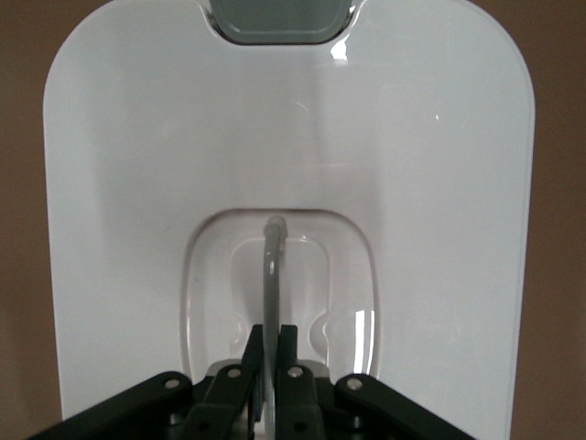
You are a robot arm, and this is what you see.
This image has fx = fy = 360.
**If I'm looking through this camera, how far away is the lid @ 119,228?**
Around 0.166 m.

